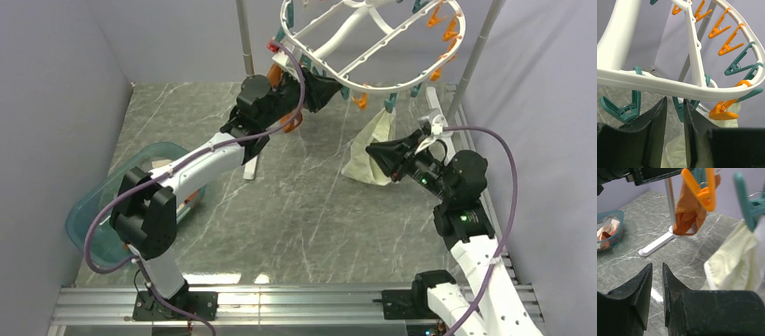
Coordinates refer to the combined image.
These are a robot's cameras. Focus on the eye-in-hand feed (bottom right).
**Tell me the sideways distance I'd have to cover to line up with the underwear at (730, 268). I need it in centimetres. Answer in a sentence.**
Measured sideways from the fingers, the position of the underwear at (730, 268) is 8 cm to the right.

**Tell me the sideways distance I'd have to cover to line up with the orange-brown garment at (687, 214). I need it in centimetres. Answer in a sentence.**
Measured sideways from the fingers, the position of the orange-brown garment at (687, 214) is 7 cm to the right.

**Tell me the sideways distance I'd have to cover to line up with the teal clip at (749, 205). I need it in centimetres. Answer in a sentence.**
Measured sideways from the fingers, the position of the teal clip at (749, 205) is 8 cm to the right.

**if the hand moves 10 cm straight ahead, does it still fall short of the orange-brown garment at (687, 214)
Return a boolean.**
True

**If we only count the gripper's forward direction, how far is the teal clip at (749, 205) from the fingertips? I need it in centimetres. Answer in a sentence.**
Along the tool axis, the teal clip at (749, 205) sits beyond the tool tip by 2 cm.

